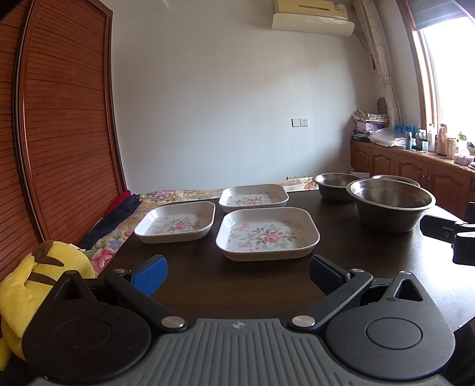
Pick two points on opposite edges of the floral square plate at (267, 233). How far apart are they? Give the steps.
Actual span ≈ 15.1 cm
Opposite edges: (217, 236), (318, 231)
Span in pixels = √((318 − 217)² + (236 − 231)²) = 101 px
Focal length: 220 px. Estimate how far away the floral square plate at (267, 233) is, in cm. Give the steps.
Distance from the camera = focal length × actual span ÷ span in pixels = 220 × 15.1 ÷ 101 = 32.9 cm
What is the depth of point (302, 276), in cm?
25.0
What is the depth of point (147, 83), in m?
1.880
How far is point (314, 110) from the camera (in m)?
2.053
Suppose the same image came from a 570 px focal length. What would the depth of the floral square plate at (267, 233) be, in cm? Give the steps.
Distance from the camera = focal length × actual span ÷ span in pixels = 570 × 15.1 ÷ 101 = 85.2 cm
